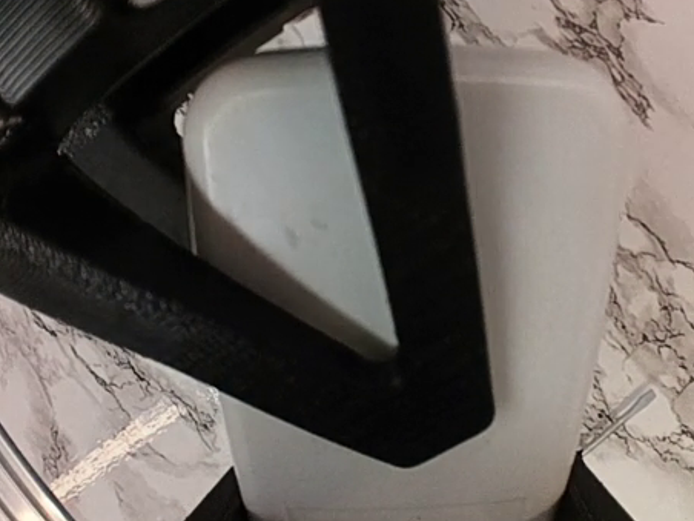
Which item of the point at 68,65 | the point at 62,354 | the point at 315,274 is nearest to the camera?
the point at 68,65

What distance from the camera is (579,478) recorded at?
79 mm

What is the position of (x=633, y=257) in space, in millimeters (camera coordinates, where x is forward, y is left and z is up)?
(231, -138, 0)

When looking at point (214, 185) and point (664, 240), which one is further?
point (664, 240)

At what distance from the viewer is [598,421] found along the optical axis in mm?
239

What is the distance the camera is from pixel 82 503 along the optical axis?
261 millimetres

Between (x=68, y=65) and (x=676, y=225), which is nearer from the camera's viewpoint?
(x=68, y=65)

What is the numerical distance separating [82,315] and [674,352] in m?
0.271

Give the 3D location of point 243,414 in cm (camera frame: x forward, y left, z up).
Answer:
(6.7, 1.4, -2.0)

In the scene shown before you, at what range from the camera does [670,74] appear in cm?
22.1

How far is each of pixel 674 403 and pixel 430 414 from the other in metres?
0.242

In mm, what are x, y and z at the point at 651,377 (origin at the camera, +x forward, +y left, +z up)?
(235, -154, -62)

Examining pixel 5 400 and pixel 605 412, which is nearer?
pixel 605 412

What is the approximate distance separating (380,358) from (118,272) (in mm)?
31

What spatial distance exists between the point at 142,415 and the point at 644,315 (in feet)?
0.845

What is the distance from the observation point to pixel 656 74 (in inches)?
8.74

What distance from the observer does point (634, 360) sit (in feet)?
0.771

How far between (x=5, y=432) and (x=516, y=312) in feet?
1.037

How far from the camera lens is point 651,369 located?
0.235m

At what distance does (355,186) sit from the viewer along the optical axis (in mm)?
55

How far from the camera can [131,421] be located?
25.3cm

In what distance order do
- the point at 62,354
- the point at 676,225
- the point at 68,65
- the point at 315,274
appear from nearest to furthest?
the point at 68,65
the point at 315,274
the point at 676,225
the point at 62,354

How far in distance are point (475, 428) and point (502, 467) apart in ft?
0.037
